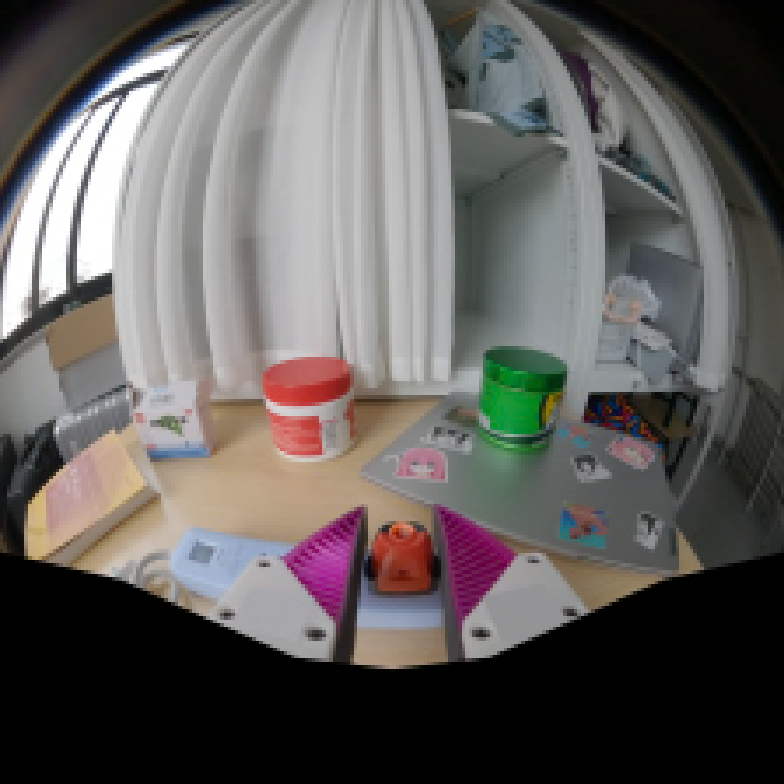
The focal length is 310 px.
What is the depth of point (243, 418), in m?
0.390
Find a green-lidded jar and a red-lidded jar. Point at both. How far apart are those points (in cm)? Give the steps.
Green-lidded jar: pixel (519, 386), depth ≈ 26.7 cm
Red-lidded jar: pixel (313, 397), depth ≈ 28.0 cm
Difference across the image ≈ 19.2 cm
Depth difference = 28.0 - 26.7 = 1.3 cm
Distance = sqrt(difference across the image^2 + depth difference^2) = sqrt(19.2^2 + 1.3^2) = 19.2 cm
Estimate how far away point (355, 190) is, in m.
0.279
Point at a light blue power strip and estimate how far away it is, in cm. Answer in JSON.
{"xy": [204, 561], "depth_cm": 14.8}
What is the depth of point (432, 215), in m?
0.306
